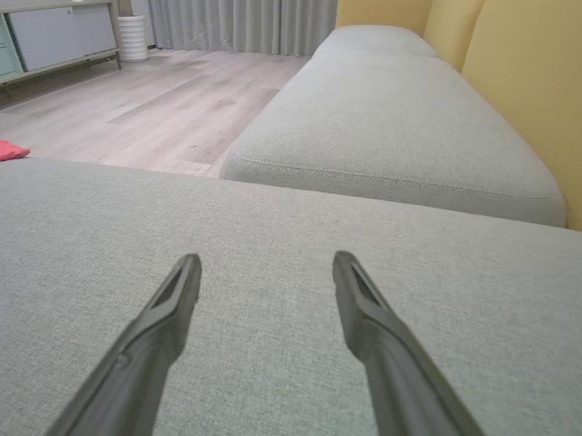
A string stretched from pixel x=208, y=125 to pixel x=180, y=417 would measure 1622 millimeters.
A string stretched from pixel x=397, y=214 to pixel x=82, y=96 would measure 2345 millimeters.
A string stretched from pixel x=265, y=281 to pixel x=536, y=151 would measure 661 millimeters.
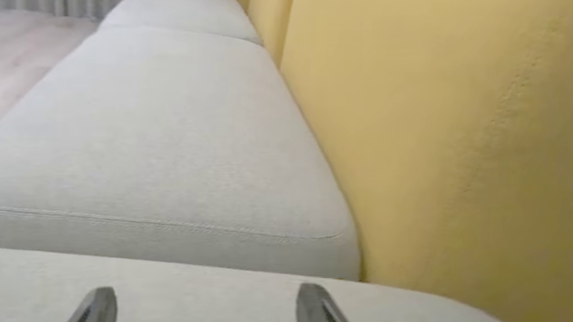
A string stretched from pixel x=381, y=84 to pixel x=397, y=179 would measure 169 millimeters.
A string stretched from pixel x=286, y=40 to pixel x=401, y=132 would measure 930 millimeters.
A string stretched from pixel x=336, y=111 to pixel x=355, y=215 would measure 251 millimeters.
